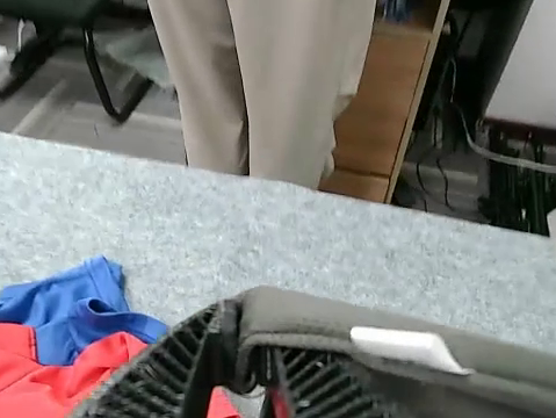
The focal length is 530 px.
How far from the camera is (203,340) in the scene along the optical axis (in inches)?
4.35

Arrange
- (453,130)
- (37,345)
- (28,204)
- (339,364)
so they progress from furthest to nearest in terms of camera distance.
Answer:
1. (453,130)
2. (28,204)
3. (37,345)
4. (339,364)

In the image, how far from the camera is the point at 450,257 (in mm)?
546

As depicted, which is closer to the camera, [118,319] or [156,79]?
[118,319]

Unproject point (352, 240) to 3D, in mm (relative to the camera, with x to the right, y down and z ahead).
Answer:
(79, 34, 565)

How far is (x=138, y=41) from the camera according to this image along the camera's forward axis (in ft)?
6.637

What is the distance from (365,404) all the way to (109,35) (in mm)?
2189

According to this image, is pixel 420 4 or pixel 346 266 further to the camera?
pixel 420 4

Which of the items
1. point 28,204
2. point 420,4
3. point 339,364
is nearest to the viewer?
point 339,364

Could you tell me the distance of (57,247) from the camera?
0.567m

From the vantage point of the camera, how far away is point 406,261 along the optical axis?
1.782ft

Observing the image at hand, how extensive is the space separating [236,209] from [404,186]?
987mm

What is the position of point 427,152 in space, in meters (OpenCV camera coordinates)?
(0.446, -0.168, 1.599)

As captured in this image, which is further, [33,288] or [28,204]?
[28,204]

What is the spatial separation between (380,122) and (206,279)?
0.707m

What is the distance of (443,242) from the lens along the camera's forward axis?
561 millimetres

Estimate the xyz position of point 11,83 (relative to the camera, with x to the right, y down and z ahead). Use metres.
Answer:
(-0.915, -0.431, 1.810)

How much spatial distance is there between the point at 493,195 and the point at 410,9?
58.2 cm

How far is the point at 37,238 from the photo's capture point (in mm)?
578

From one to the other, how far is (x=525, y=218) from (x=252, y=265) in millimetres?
926

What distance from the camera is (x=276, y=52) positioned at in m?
0.734

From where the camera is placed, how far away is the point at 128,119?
1717mm

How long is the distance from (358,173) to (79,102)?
1058mm
